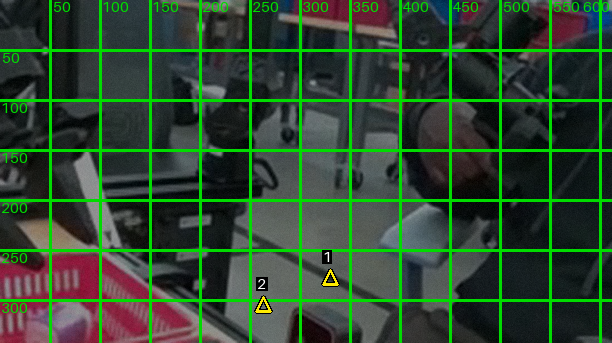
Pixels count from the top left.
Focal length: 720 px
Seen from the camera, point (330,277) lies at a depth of 2.59 m.
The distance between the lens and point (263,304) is 2.34 m.
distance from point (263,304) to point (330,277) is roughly 0.34 m
